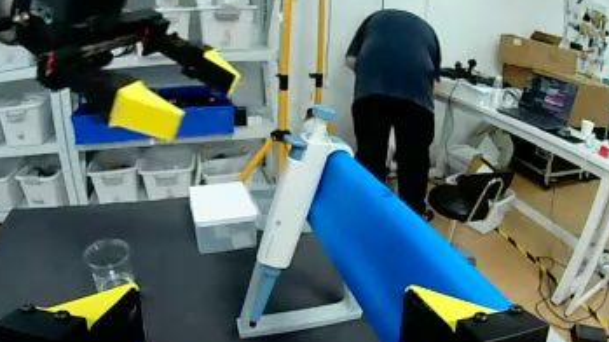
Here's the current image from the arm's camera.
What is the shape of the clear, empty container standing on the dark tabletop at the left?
Roughly cylindrical

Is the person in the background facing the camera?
No, the person is turned away.

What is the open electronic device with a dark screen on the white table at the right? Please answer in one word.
Laptop

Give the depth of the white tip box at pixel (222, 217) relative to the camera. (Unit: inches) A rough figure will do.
Approximately 23 in.

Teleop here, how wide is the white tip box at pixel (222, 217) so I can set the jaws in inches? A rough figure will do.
I'd say 4 in.

